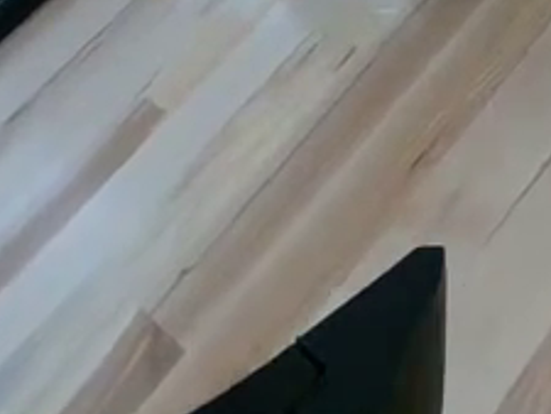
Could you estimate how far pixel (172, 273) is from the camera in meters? Roughly 0.380 metres.
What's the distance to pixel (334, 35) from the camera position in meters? Roughly 0.422 metres.
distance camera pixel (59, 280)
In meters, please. Roughly 0.422 metres.
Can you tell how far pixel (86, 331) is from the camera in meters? Roughly 0.388 metres.
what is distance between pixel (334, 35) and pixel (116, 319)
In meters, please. Roughly 0.176 metres.
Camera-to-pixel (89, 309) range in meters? Roughly 0.396 metres.
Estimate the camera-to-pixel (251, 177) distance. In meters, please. Roughly 0.390 metres.
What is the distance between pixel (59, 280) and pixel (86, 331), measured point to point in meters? Roughly 0.044 metres.
